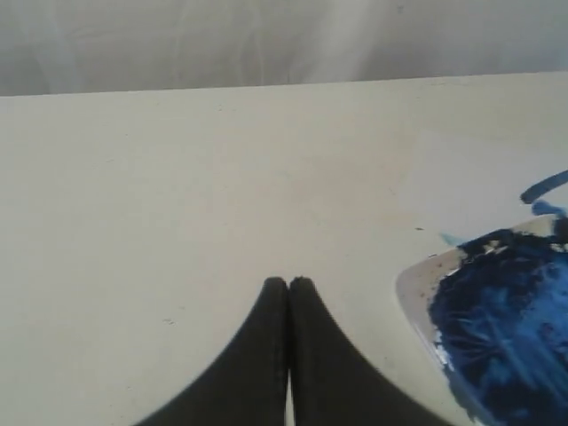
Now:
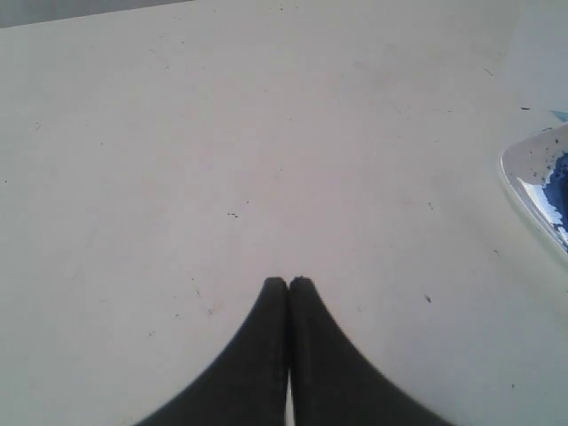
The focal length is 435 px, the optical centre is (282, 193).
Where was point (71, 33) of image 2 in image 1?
[21, 111]
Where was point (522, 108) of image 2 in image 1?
[416, 228]
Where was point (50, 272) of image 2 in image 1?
out of view
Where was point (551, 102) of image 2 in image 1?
[440, 224]
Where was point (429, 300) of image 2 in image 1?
hidden
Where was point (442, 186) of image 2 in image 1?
[350, 300]
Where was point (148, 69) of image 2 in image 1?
[97, 160]
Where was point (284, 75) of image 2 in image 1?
[224, 178]
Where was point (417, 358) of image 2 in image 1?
out of view
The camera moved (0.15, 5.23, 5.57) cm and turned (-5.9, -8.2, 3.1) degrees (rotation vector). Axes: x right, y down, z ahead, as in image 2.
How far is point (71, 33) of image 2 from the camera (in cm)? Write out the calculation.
Same point in image 1: (21, 111)
Lens distortion: small
Without the rotation = (21, 111) rotated by (5.9, 8.2, -3.1) degrees = (90, 83)
Shift in y = 83 - 33 = 50 px
Pixels from centre = 83 - 193 = -110 px
Depth = (focal length * move down - pixels from centre * move ahead) / shift = (435 * 5.23 - (-110) * 5.57) / 50 = (2275.05 - (-612.7)) / 50 = 2887.75 / 50 = 57.8 cm
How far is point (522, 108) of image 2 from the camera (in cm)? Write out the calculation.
Same point in image 1: (416, 228)
Lens distortion: small
Without the rotation = (416, 228) rotated by (5.9, 8.2, -3.1) degrees = (488, 174)
Shift in y = 174 - 108 = 66 px
Pixels from centre = 174 - 193 = -19 px
Depth = (focal length * move down - pixels from centre * move ahead) / shift = (435 * 5.23 - (-19) * 5.57) / 66 = (2275.05 - (-105.83)) / 66 = 2380.88 / 66 = 36.1 cm
